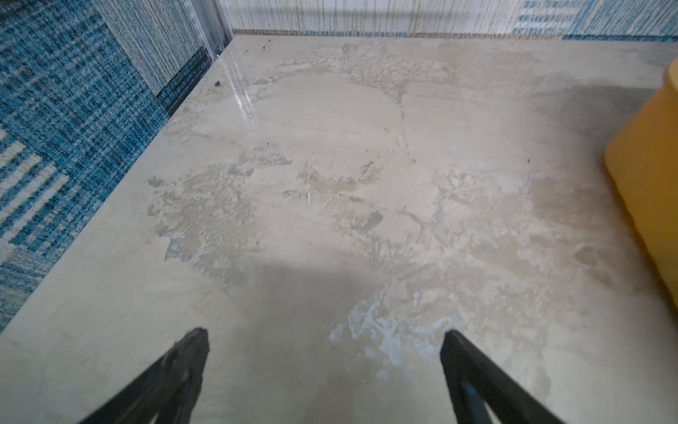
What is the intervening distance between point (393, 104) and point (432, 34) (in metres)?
0.154

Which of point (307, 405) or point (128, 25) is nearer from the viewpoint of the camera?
point (307, 405)

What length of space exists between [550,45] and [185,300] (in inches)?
17.46

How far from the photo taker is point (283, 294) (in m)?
0.162

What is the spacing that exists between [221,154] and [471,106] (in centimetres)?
25.7

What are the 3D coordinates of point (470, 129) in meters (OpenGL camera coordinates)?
(0.132, 0.070, -0.225)

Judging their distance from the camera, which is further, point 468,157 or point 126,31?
point 126,31

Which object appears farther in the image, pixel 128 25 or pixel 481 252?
pixel 128 25

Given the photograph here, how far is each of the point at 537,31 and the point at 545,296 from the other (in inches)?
13.12

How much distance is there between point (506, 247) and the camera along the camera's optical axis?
0.545 feet

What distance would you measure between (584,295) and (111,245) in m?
0.341

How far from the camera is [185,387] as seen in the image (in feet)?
0.265

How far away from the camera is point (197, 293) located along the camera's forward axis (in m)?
0.167

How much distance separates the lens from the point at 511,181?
194mm

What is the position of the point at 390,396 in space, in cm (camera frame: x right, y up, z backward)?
(3.1, -9.6, -12.9)

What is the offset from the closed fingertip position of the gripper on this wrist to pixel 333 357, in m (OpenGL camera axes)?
(0.000, -0.032, -0.045)

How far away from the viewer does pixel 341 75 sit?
0.961 feet

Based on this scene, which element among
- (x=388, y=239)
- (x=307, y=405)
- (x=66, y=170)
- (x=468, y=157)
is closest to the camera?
(x=307, y=405)

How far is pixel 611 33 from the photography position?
29.3 centimetres

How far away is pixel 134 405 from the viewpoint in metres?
0.060

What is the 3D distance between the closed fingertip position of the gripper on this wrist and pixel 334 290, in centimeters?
6.5

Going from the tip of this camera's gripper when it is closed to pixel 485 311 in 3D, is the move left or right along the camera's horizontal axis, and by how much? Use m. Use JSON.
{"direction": "right", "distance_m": 0.094}

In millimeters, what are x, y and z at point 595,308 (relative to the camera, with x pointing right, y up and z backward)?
(158, -56, -142)

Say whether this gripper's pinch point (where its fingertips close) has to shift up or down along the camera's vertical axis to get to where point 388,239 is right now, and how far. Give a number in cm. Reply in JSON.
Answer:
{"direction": "up", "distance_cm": 2.8}

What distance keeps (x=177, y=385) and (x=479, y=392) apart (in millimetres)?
96

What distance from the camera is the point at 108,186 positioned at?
0.900ft

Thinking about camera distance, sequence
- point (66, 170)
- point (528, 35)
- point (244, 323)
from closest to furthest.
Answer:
point (244, 323) < point (66, 170) < point (528, 35)
